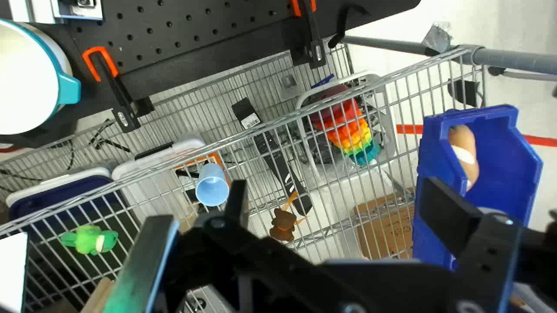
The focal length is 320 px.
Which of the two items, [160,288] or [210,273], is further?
[210,273]

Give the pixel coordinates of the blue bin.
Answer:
(505,170)

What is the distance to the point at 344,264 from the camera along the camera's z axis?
0.317ft

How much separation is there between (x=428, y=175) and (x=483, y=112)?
0.132m

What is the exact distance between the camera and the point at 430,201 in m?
0.153

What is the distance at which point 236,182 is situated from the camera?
151 millimetres

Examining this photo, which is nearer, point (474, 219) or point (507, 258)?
point (507, 258)

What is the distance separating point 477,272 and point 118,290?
9.3cm

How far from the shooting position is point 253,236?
0.344 feet

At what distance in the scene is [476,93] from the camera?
58.6 centimetres

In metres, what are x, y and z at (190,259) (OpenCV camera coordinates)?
(-0.031, 0.036, 0.111)

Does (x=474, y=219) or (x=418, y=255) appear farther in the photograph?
(x=418, y=255)

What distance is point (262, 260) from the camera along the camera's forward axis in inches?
3.47

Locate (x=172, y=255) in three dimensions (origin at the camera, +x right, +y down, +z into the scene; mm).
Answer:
(-34, 31, 101)

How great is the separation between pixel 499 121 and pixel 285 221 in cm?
40.2

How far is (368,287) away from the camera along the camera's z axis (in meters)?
0.085

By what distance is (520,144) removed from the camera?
1.730 feet
